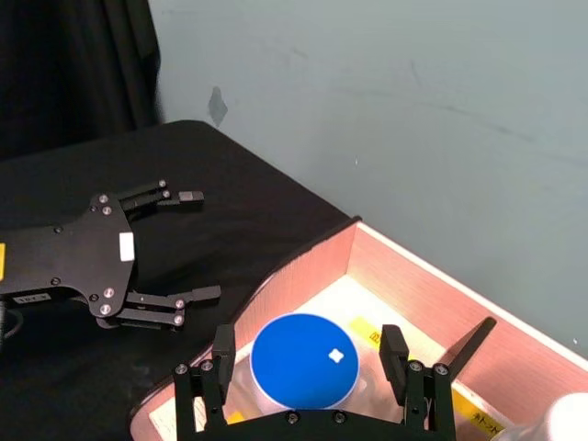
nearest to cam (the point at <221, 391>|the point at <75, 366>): The point at <221, 391>
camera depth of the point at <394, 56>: 0.370 m
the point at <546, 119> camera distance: 0.290 m
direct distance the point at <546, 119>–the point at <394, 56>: 0.155 m
